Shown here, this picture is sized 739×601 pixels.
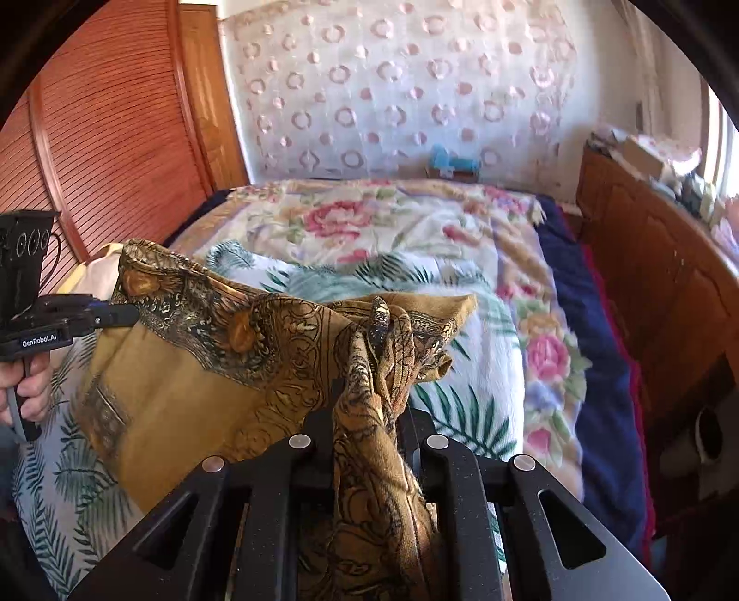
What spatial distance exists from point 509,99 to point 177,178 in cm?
178.9

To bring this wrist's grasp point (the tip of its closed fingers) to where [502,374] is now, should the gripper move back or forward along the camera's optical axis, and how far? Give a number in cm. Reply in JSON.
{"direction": "forward", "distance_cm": 12.3}

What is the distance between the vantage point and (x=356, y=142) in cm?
162.9

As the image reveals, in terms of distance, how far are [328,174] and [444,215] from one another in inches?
48.00

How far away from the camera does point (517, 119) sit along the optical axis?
1.257m

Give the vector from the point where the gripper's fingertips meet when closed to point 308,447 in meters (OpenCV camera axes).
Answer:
(-0.018, 0.001, -0.054)

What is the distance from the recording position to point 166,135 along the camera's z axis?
0.737 m

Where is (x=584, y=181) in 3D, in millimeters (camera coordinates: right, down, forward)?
(1385, -862, 1286)

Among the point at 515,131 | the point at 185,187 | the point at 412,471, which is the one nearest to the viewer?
the point at 412,471

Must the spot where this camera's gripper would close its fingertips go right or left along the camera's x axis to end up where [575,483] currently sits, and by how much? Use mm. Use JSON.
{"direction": "right", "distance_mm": 374}

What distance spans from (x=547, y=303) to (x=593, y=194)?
125.0cm

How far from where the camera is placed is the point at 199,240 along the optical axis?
88.5 centimetres

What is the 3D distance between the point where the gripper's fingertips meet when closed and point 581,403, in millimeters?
565

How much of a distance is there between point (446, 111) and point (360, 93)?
0.540 m

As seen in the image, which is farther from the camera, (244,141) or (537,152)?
(244,141)

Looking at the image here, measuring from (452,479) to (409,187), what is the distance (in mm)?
1210

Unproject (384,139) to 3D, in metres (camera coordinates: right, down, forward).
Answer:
(0.112, -1.128, 1.582)

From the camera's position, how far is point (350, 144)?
5.413ft

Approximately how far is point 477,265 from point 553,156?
1380 mm

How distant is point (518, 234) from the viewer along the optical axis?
85.9cm

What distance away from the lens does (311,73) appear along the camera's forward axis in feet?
4.292

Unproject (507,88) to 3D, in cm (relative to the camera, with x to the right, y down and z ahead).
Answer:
(82.1, -133.9, 113.1)

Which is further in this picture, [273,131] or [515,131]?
[273,131]

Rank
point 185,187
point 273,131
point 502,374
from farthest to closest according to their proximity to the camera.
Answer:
1. point 273,131
2. point 185,187
3. point 502,374

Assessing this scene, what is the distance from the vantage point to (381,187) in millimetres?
1145

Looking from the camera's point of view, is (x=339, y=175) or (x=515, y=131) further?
(x=339, y=175)

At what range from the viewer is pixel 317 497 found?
0.214 ft
